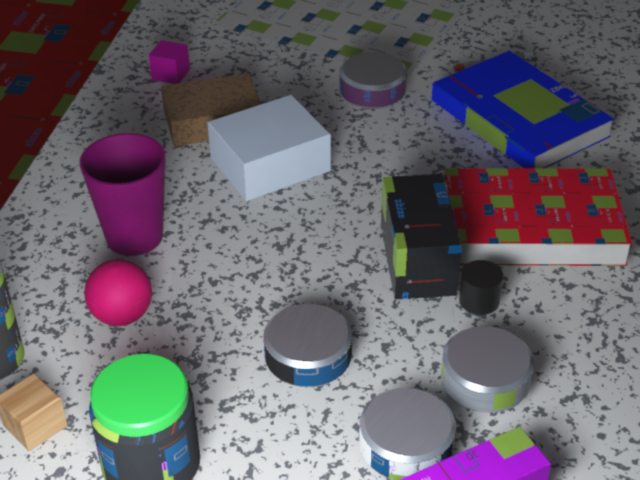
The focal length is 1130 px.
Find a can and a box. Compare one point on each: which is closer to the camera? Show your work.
Can: pixel (307, 345), depth ≈ 107.2 cm
Box: pixel (205, 105), depth ≈ 136.5 cm
Compare the depths: 107.2 < 136.5
Closer to the camera: can
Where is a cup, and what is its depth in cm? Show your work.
Pixel: (130, 202)
Opposite edges: (90, 194), (163, 194)
Apparent size = 163 − 90 = 73 px
Real size ≈ 7.5 cm
Depth = focal length × real size / apparent size = 1130 × 7.5 / 73 = 116.1 cm
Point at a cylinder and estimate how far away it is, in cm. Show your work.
Pixel: (481, 287)
Opposite edges: (478, 314), (483, 260)
Apparent size = √((483 − 478)² + (314 − 260)²) = 54 px
Real size ≈ 5.5 cm
Depth = focal length × real size / apparent size = 1130 × 5.5 / 54 = 115.1 cm
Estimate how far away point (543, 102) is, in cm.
138.2
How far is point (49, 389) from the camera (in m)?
1.024
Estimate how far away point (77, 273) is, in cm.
119.9
